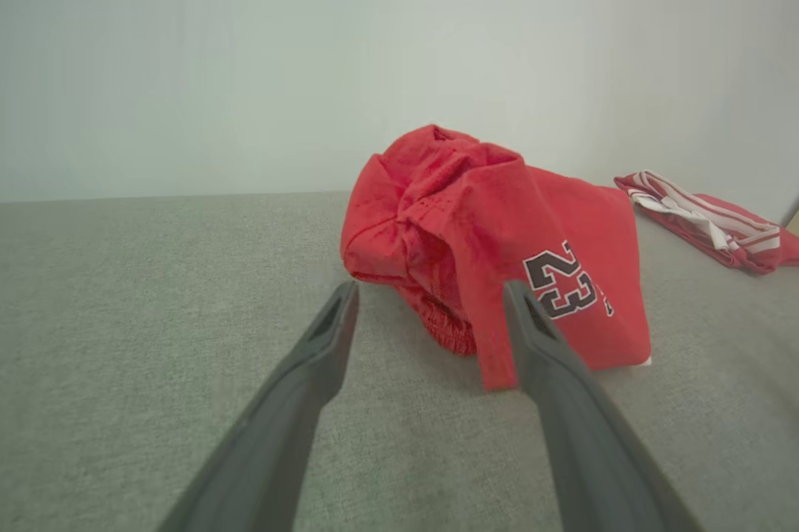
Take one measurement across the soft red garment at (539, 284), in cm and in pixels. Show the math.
Physical size: about 17.9 cm
Opposite edges: (347, 214), (647, 324)
Apparent size = sqrt((647 - 347)^2 + (324 - 214)^2) = 320 px
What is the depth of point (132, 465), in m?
0.136
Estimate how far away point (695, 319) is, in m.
0.266
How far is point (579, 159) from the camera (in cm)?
66.4
